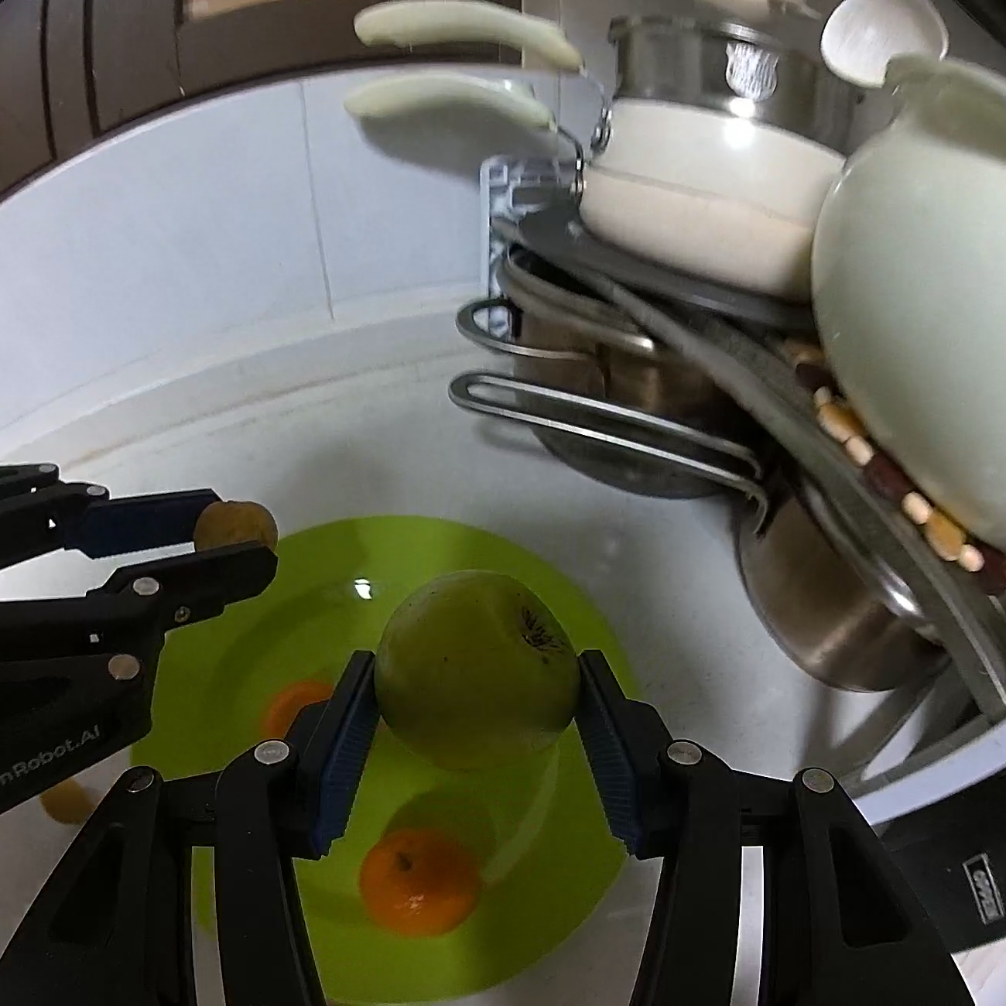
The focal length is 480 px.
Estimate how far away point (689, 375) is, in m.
0.205
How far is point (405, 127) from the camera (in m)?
0.239
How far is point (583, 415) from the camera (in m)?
0.222
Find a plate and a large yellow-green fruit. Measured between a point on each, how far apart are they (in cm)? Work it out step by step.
Plate: pixel (532, 819), depth ≈ 15.7 cm
Large yellow-green fruit: pixel (476, 668), depth ≈ 9.0 cm
Difference in the image plane ≈ 8.5 cm
Depth difference = 15.7 - 9.0 = 6.7 cm
Total distance = √(difference in the image plane² + depth difference²) = √(8.5² + 6.7²) = 10.8 cm
